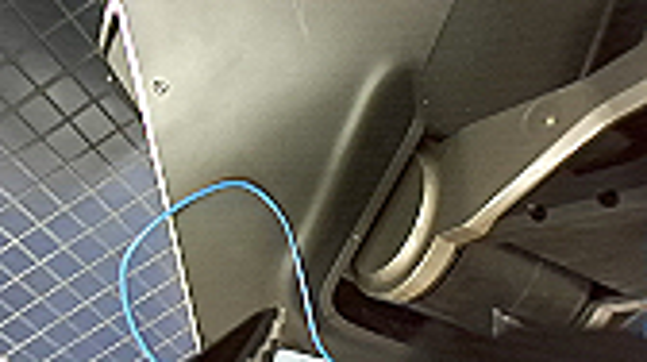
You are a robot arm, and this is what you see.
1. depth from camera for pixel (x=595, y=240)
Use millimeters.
186 mm
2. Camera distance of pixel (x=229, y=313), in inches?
11.6 in
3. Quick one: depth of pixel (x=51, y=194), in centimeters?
55.6 cm
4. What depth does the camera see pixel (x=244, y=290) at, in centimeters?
29.4 cm
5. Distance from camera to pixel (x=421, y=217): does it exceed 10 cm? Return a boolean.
True
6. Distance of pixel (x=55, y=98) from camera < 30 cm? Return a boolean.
False
